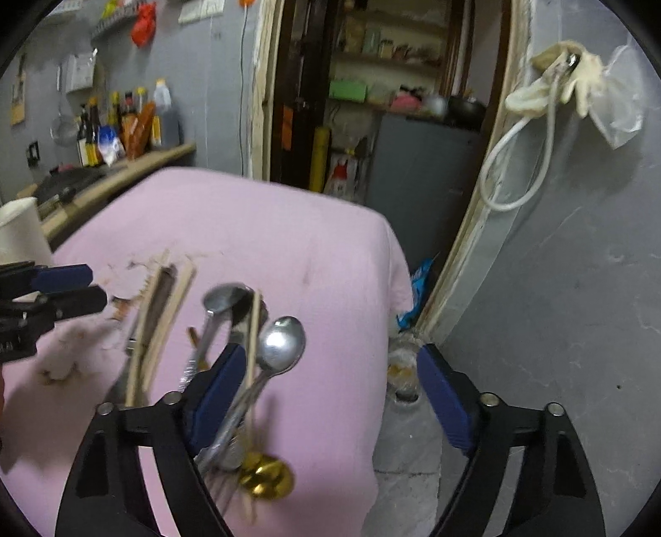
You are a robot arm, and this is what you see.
How far is the surface at x=419, y=104 from the surface at x=350, y=404?
a. 33.2 inches
b. 67.2 inches
c. 16.4 inches
b.
Looking at this photo, would you say the surface at x=280, y=446 is nearer to the camera than the surface at x=350, y=404?
a. No
b. Yes
b.
Please give distance of the surface at x=257, y=68 from the surface at x=223, y=183.
a. 39.7 inches
b. 11.9 inches
c. 26.6 inches
d. 17.8 inches
d.
Distance of the surface at x=419, y=104 from the lens?
a. 51.8 inches
b. 98.0 inches
c. 27.4 inches
d. 14.5 inches
a.
distance from the surface at x=501, y=315 to the surface at x=119, y=201?
a. 84.8 inches
b. 38.6 inches
b.
Is the surface at x=119, y=201 further back in the scene than the surface at x=257, y=68?
a. Yes
b. No
b.
What's the camera's distance to the surface at x=223, y=183?
a. 15.8 inches
b. 10.5 inches
a.
How far back from the lens is the surface at x=501, y=315?
a. 25.2 inches
b. 46.1 inches
a.
